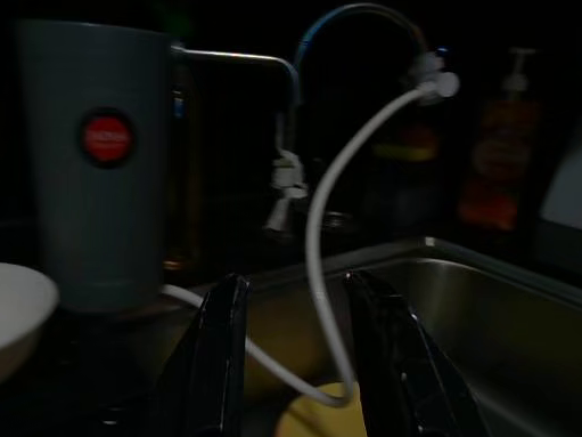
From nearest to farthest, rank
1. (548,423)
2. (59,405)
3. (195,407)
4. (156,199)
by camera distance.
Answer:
(195,407)
(59,405)
(156,199)
(548,423)

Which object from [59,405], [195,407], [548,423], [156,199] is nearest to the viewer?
[195,407]

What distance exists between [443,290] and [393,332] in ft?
2.200

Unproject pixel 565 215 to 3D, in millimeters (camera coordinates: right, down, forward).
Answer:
(493, -6, 857)

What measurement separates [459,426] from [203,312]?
0.048 meters

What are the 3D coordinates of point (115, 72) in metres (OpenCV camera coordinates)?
(-0.137, -0.113, 0.352)

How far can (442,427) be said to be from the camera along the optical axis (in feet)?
0.215

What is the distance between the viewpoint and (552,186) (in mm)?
876

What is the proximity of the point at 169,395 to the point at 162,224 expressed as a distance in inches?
15.22

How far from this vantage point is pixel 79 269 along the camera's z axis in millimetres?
397

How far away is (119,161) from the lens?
14.72 inches

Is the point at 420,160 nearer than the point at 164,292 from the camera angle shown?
No

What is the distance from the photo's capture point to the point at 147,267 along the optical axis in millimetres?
431

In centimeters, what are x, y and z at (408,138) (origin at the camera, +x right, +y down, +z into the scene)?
(18.3, -12.5, 74.0)

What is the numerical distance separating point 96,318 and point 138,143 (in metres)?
0.173

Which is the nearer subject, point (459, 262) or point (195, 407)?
point (195, 407)

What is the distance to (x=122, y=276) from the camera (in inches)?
16.25

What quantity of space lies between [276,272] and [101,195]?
0.848 ft

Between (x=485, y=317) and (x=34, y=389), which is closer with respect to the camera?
(x=34, y=389)

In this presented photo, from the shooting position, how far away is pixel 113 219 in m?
0.391

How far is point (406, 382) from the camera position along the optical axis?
7.2 cm

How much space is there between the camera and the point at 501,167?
29.80 inches

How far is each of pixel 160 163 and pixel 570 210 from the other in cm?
75.9
